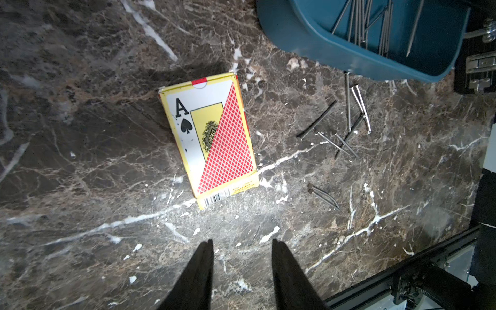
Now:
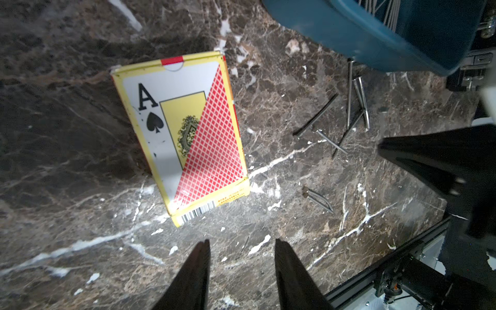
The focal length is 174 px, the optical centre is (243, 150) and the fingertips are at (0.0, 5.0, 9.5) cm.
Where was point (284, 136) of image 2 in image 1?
[289, 138]
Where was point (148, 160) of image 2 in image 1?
[181, 154]
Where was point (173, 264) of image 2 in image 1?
[196, 244]
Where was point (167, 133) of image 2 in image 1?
[194, 134]
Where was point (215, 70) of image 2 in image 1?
[229, 86]
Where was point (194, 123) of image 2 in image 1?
[214, 126]
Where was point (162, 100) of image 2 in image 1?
[192, 109]
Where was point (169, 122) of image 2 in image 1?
[196, 125]
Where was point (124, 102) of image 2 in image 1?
[166, 111]
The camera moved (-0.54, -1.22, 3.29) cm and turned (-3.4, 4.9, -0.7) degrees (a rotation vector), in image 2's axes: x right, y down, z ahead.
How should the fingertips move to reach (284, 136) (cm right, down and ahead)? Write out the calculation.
Same point in image 1: (289, 138)
Lens distortion: small, but non-square pixels can throw off triangulation
Depth ≈ 17.8 cm
Right of the camera = (x - centre x) × depth / focal length = (284 - 243) × 17.8 / 174 = 4.2 cm
Down from the camera = (y - centre y) × depth / focal length = (136 - 150) × 17.8 / 174 = -1.4 cm
Offset = (right, down, depth) - fingertips = (4.2, -1.4, 17.8) - (0.0, 5.0, 9.5) = (4.2, -6.4, 8.3) cm
Between the fingers? no
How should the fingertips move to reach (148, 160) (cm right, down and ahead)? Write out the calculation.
Same point in image 1: (181, 154)
Lens distortion: small
With the camera's turn undone = (181, 154) rotated by (3.4, -4.9, 0.7) degrees = (164, 143)
Parallax in y = 143 - 160 = -17 px
Pixels from centre = 143 - 150 = -7 px
Depth = (focal length × move down - pixels from centre × move ahead) / parallax = (174 × (-1.22) - (-7) × 3.29) / (-17) = (-212.28 - (-23.03)) / (-17) = -189.25 / (-17) = 11.1 cm
Right of the camera = (x - centre x) × depth / focal length = (148 - 243) × 11.1 / 174 = -6.1 cm
Down from the camera = (y - centre y) × depth / focal length = (160 - 150) × 11.1 / 174 = 0.6 cm
Offset = (right, down, depth) - fingertips = (-6.1, 0.6, 11.1) - (0.0, 5.0, 9.5) = (-6.1, -4.4, 1.6) cm
Between the fingers? no
